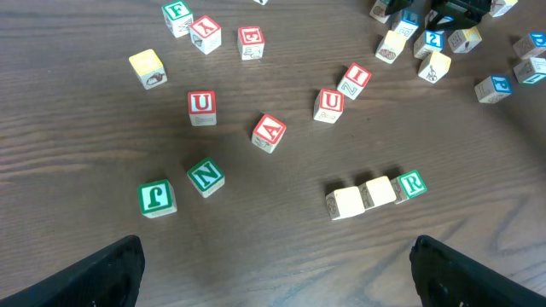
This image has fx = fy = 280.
[request] How do I get the green block at <206, 175> to the location of the yellow-topped block at <145, 60>? Answer in camera directions: left/right, up/down, forward/back. Use mm. Count right and up and forward as positive.
[reply] (-80, 132, 35)
[request] Is the 20 mm opening of the gripper too small for the yellow-topped block at <145, 60>?
[reply] Yes
[request] Looking at the gripper camera image, is the green block at <206, 175> narrower than 59 mm?
[reply] Yes
